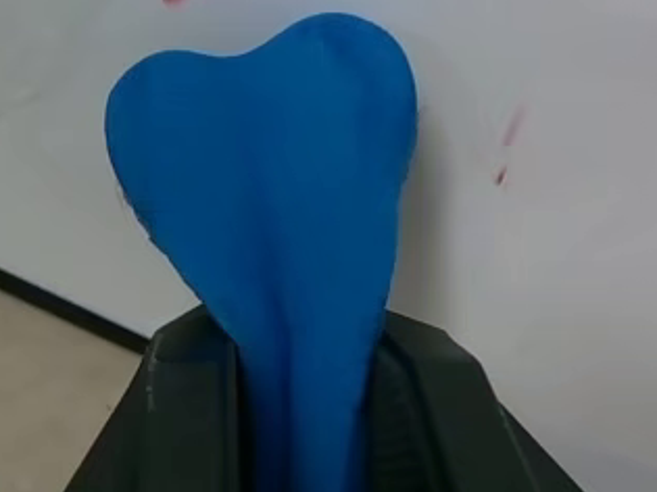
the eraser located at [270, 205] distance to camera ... 3.5 inches
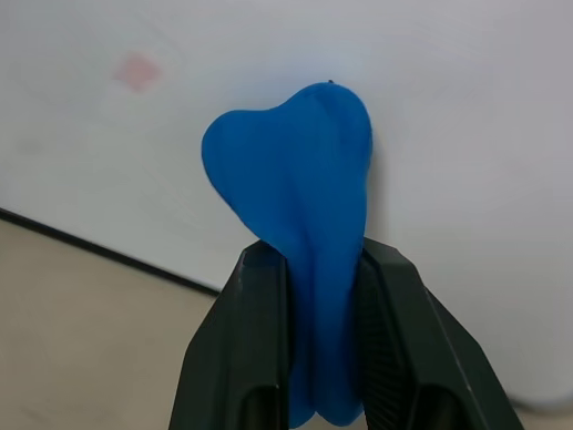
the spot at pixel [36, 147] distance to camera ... 4.3 inches
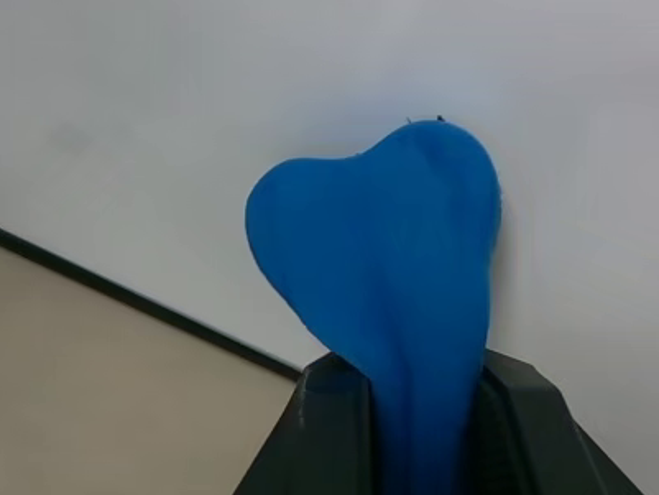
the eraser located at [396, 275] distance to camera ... 3.3 inches
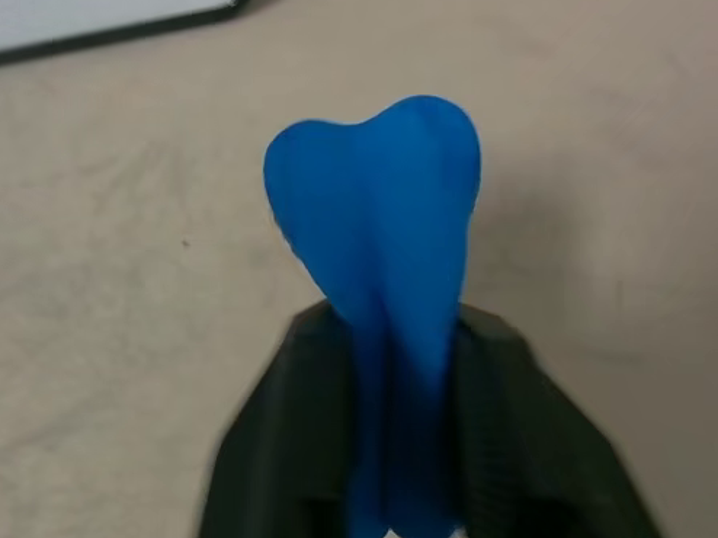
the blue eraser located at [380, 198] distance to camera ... 3.5 inches
